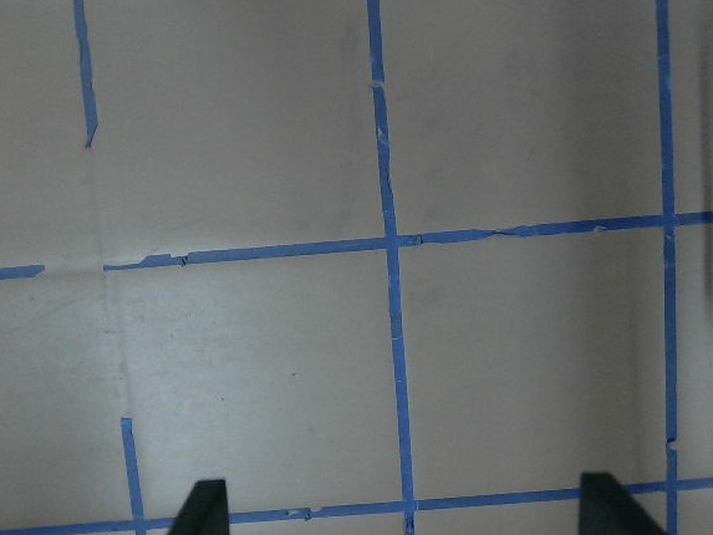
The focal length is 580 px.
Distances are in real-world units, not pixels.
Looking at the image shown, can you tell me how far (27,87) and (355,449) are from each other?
0.42 meters

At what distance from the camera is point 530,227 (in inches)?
19.45

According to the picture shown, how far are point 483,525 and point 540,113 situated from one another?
14.55 inches

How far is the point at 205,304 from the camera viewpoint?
1.651 ft

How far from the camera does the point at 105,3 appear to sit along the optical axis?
18.87 inches

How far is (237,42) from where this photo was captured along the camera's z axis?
1.580 ft

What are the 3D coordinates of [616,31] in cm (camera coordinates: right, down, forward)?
(21.6, -19.6, 47.7)

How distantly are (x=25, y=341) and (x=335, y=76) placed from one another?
0.36 m

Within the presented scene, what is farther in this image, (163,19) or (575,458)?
(575,458)

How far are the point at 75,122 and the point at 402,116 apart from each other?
276mm

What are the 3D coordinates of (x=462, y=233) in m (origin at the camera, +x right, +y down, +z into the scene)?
(0.091, -0.029, 0.495)

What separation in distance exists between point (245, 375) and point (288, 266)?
0.10 m

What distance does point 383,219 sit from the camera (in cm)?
49.5

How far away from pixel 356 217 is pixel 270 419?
196 mm

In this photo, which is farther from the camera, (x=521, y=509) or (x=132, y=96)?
(x=521, y=509)

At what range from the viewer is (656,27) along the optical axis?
477 millimetres

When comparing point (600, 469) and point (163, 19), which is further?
point (600, 469)

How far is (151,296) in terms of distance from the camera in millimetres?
503

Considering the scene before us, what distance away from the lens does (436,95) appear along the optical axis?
48.4 cm

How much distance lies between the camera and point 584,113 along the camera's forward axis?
1.588 ft

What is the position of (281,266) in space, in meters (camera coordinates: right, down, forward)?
(-0.065, 0.000, 0.499)
